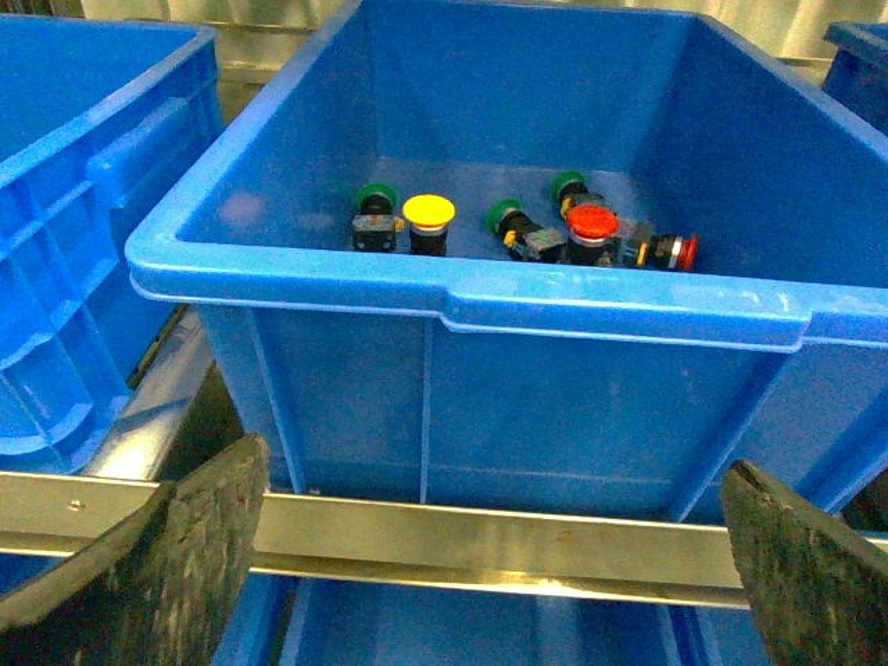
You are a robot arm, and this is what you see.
A scanner reads this picture one horizontal line at a time, beginning with the bottom line. Which of the yellow button at (430,211) or the metal rail at (75,507) does it reach first?
A. the yellow button
B. the metal rail

B.

Which of the metal rail at (75,507) or the red button at (593,222) sits with a smaller gap to the image's upper border?
A. the metal rail
B. the red button

B.

Viewed from the camera, which direction does the red button at (593,222) move if it trades places with the yellow button at (430,211): left or right?
A. left
B. right

A.

Which direction, left or right, in the image should the yellow button at (430,211) be carried to place it onto the metal rail at (75,507)?
A. right
B. left

B.

